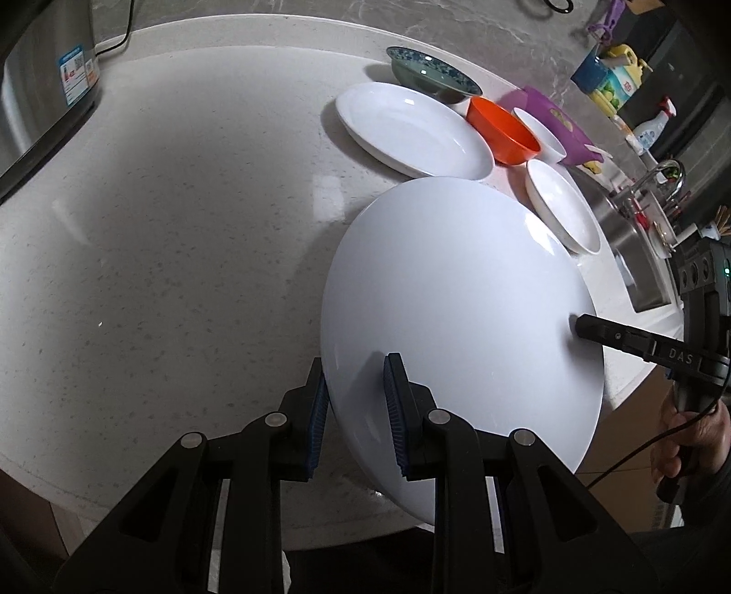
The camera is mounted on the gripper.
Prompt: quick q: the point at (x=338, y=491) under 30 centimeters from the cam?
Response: Yes.

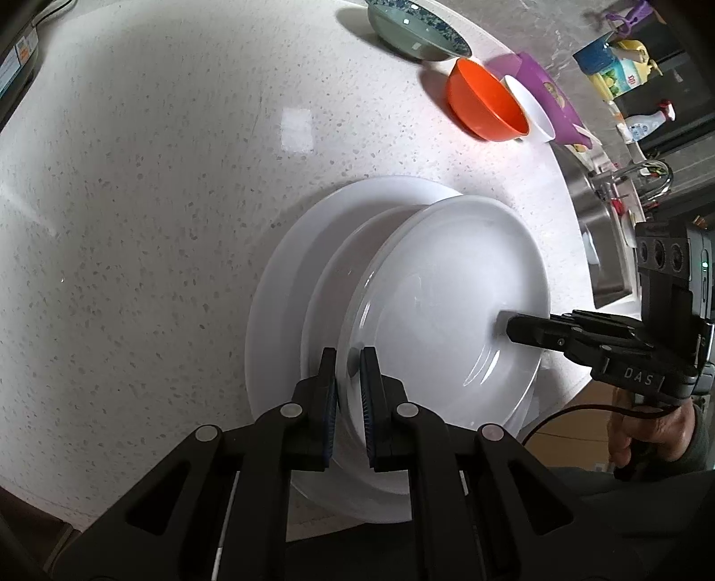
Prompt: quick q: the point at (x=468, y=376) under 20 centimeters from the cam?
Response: Yes.

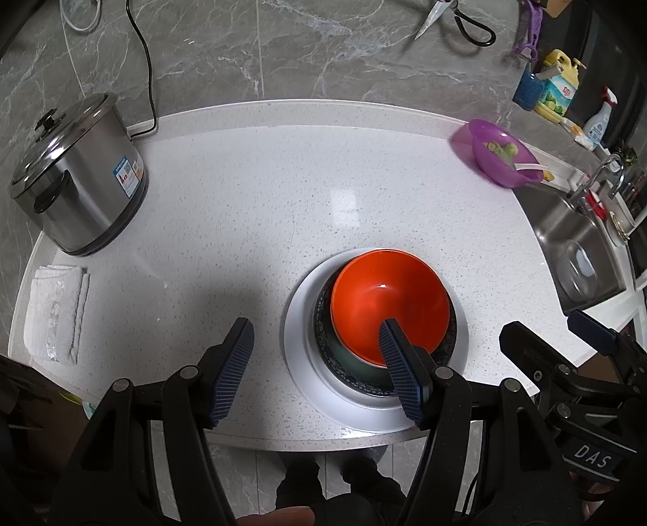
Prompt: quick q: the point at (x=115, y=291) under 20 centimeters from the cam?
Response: No.

